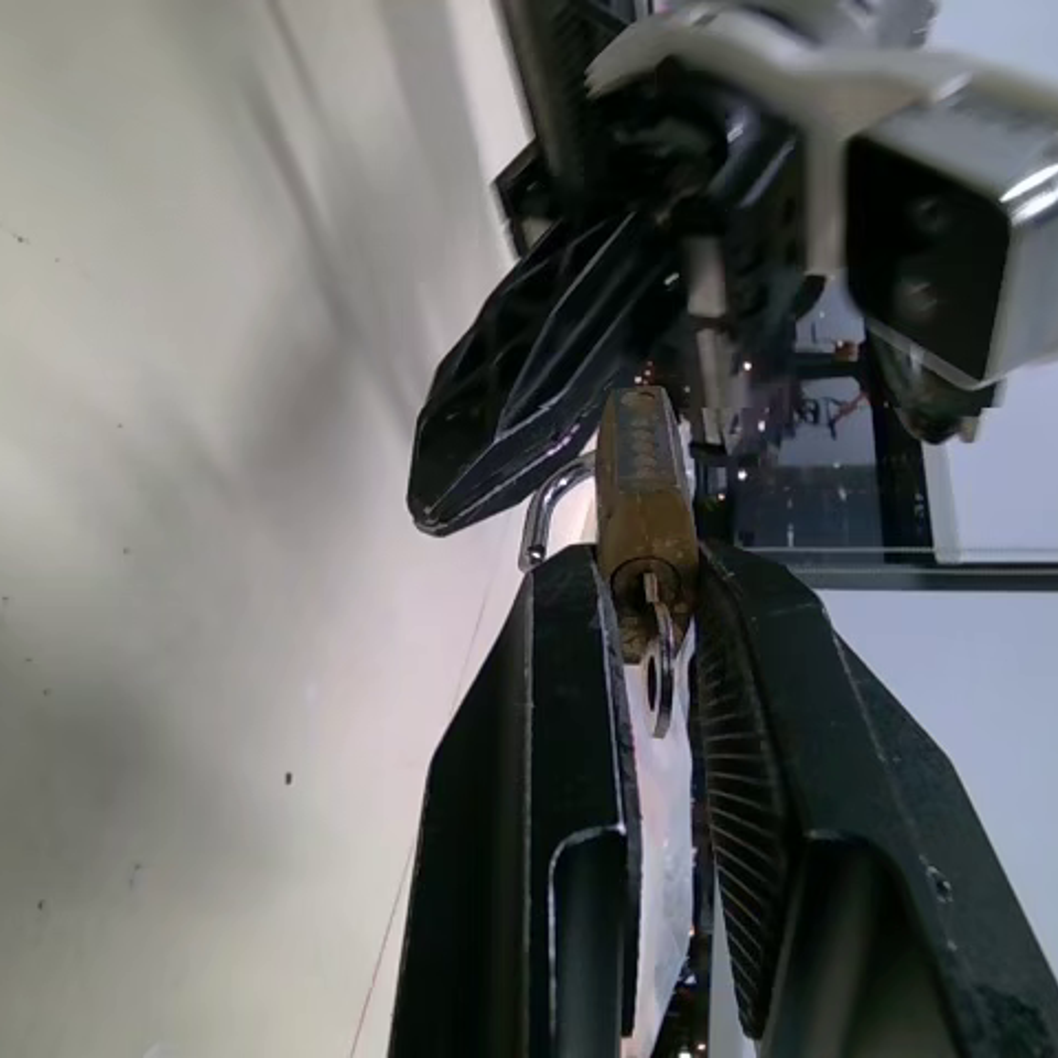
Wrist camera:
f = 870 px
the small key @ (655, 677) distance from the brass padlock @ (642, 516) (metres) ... 0.018
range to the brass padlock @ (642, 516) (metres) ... 0.097
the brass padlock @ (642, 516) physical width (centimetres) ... 1.1
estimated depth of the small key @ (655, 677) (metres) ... 0.096
